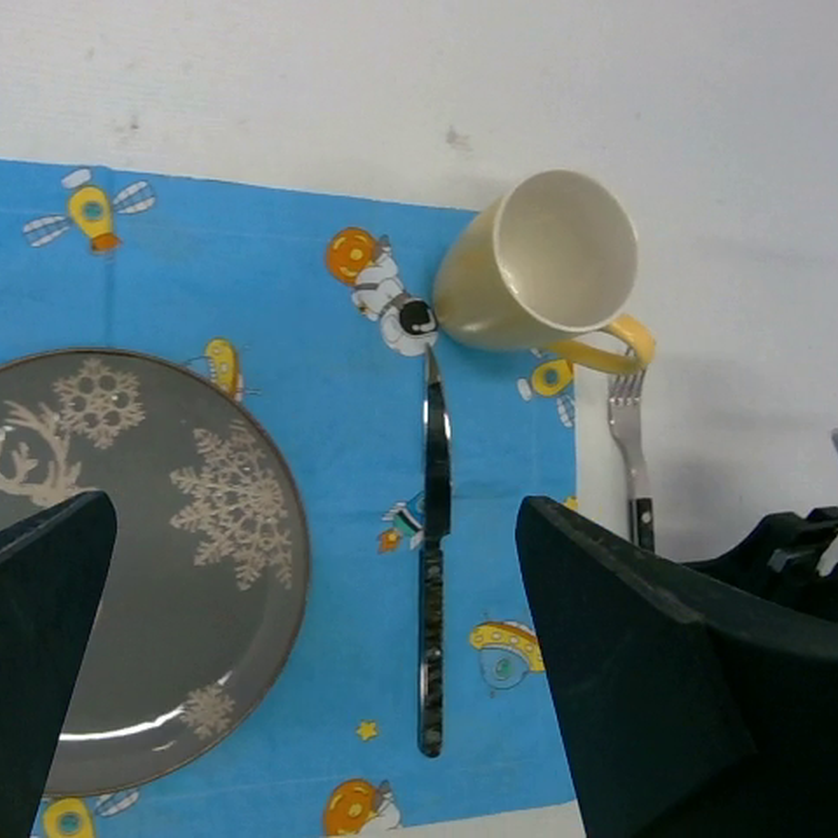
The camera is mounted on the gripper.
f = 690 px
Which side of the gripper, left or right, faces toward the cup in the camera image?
right
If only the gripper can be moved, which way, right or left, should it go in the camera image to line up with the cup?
right
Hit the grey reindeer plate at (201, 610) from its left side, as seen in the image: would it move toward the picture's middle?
yes
